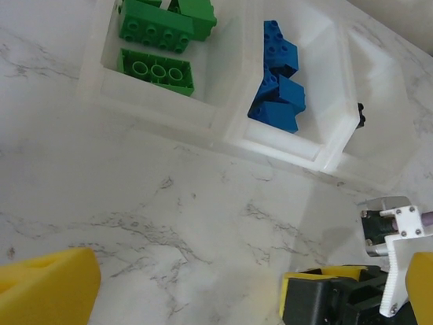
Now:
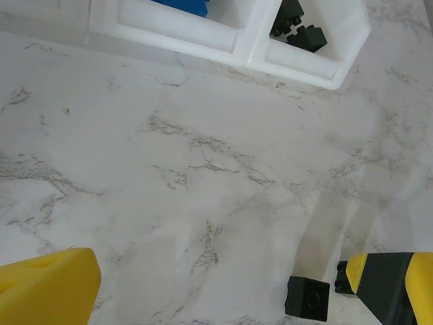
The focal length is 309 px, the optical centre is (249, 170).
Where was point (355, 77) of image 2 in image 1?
[399, 180]
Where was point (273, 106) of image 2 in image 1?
[334, 201]
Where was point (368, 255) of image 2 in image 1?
moved
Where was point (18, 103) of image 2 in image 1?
[166, 188]
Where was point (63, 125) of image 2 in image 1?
[191, 206]
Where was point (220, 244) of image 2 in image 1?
hidden
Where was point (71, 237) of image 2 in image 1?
[188, 295]
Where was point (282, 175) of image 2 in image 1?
[340, 261]
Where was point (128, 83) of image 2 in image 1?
[234, 177]
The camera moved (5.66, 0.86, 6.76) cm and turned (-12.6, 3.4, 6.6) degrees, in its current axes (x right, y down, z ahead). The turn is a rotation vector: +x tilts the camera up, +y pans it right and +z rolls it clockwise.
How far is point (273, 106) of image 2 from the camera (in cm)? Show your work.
Same point in image 1: (334, 201)
Lens distortion: small
Corrected for the turn = (334, 201) rotated by (12.6, -3.4, -6.6) degrees = (314, 124)
Disparity in x = 314 − 273 = 41 px
Pixels from centre = 314 − 249 = 65 px
Depth = (focal length × move right − pixels from centre × move ahead) ÷ disparity = (309 × 5.66 − 65 × 6.76) ÷ 41 = (1748.94 − 439.4) ÷ 41 = 1309.54 ÷ 41 = 31.9 cm
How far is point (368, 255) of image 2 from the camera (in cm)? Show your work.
Same point in image 1: it moved, so can't triangulate
Depth by eye ≈ 25.5 cm
